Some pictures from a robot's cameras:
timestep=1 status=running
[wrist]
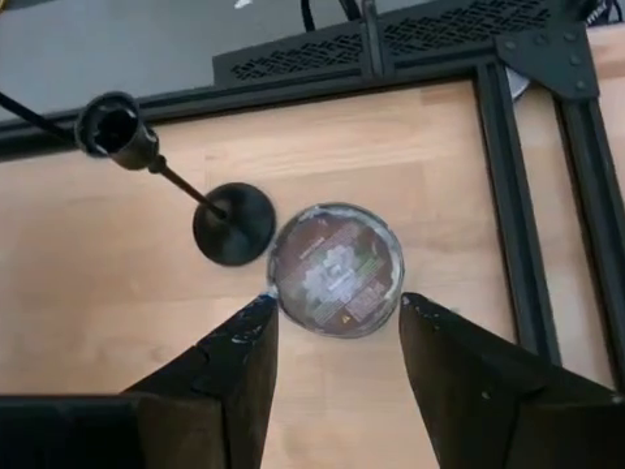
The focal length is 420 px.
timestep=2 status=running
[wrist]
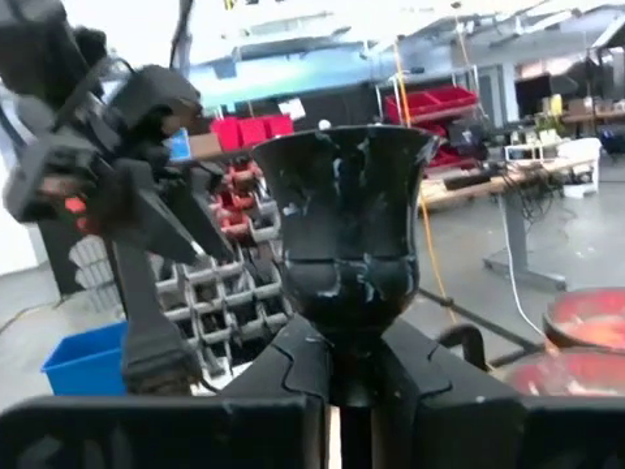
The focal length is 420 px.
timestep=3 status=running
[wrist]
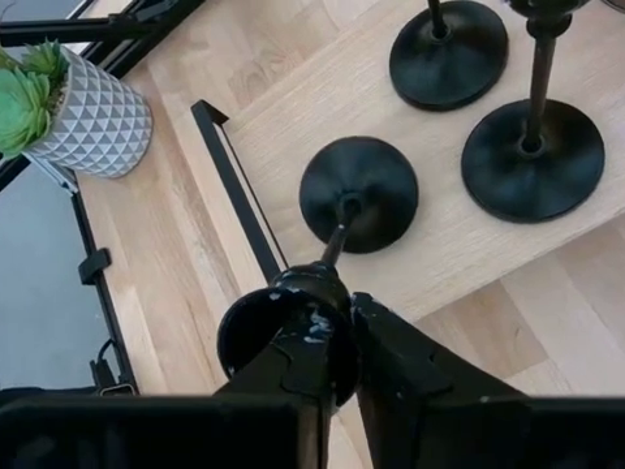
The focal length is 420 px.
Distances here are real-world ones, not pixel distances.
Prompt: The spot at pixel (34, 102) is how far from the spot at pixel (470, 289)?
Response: Best guess: 46.1 cm.

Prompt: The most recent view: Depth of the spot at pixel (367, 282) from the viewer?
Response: About 26.1 cm from the camera.

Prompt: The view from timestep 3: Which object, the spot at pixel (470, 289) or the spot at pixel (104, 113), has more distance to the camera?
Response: The spot at pixel (104, 113), by depth.

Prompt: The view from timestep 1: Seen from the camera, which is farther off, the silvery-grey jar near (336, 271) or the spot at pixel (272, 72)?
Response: The spot at pixel (272, 72) is deeper.

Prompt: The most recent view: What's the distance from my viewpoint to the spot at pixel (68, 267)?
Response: It's roughly 173.2 cm from the lens.

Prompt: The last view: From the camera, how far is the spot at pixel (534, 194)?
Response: 21.7 cm.

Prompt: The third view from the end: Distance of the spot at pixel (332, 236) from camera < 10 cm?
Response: No.

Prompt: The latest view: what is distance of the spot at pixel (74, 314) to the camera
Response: It's roughly 168.3 cm from the lens.

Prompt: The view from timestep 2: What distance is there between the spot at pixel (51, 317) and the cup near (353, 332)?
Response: About 431.3 cm, straight-line.

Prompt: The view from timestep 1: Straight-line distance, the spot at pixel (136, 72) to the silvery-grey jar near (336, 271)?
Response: I get 151.4 cm.

